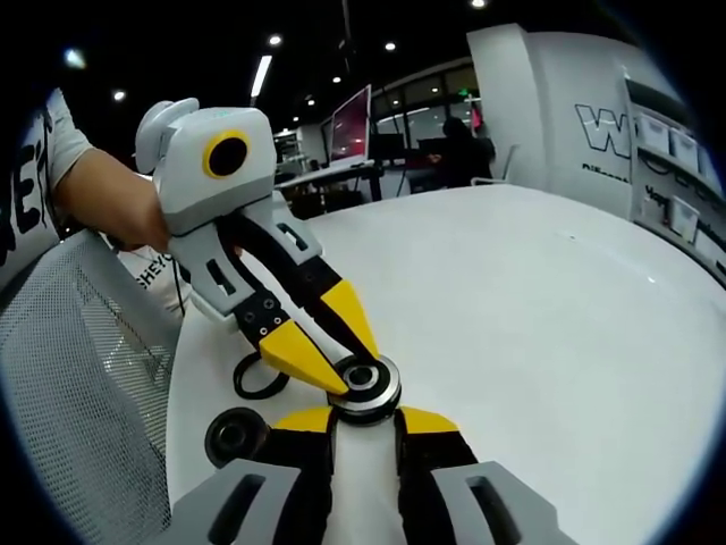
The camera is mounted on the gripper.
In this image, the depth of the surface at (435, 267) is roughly 0.262 m.
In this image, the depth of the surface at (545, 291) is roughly 0.196 m.
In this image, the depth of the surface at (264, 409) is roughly 0.129 m.
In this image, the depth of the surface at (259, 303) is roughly 0.109 m.
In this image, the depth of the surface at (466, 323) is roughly 0.177 m.
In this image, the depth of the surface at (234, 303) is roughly 0.105 m.
